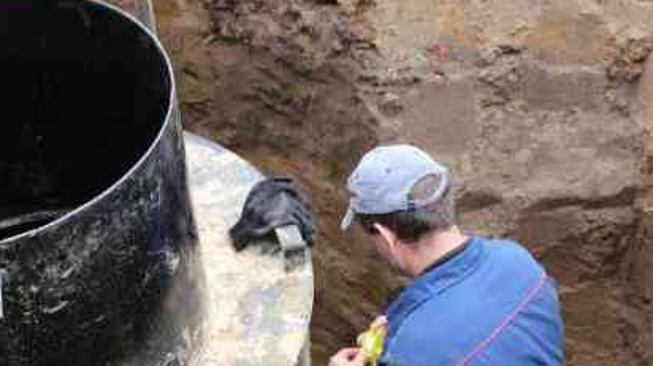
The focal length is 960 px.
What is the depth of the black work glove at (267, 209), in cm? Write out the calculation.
Opposite edges: (229, 231), (315, 231)
True size ≈ 25.7 cm
Size in the image = 315 - 229 = 86 px
Depth = focal length × true size / size in the image = 960 × 25.7 / 86 = 286.9 cm
